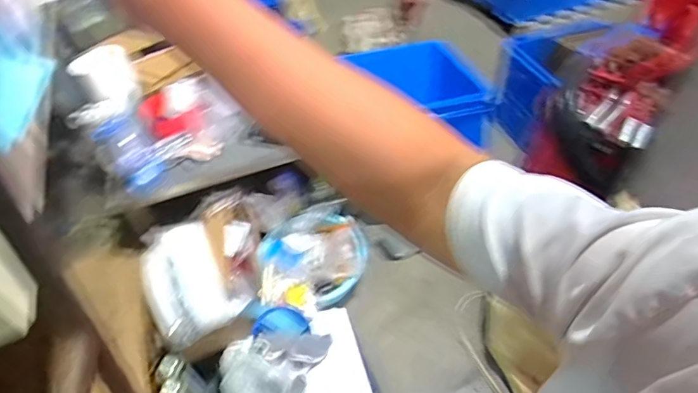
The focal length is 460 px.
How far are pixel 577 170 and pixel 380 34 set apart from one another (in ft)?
4.321

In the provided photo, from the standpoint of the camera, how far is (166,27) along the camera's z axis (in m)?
0.272

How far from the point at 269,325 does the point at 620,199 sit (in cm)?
94.0

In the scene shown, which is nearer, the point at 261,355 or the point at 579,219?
the point at 579,219

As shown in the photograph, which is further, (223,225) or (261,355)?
(223,225)

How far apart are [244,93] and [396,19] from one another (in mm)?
2267

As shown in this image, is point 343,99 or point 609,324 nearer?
point 609,324

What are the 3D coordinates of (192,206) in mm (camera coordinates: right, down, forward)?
(-493, 31, 1448)

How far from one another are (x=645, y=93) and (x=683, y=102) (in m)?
0.100

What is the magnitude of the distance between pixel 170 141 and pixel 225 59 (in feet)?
3.951

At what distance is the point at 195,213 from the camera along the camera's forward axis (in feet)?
4.764

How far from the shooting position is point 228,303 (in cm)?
133.2

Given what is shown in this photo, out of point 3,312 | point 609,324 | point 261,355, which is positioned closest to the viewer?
point 609,324

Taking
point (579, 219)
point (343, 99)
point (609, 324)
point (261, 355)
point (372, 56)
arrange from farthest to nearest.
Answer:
point (372, 56)
point (261, 355)
point (343, 99)
point (579, 219)
point (609, 324)

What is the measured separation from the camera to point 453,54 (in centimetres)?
193.0

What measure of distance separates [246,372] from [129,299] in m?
0.528

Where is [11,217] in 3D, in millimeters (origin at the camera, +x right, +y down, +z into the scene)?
(-288, 18, 393)

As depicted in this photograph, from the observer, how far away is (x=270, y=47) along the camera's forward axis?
0.891ft

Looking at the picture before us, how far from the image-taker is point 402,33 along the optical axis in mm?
2237

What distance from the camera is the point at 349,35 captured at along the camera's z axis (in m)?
2.437

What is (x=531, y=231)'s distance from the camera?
0.244 meters

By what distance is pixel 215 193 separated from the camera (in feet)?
4.799

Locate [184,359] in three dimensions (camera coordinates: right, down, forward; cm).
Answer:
(-46.0, 45.4, 128.8)
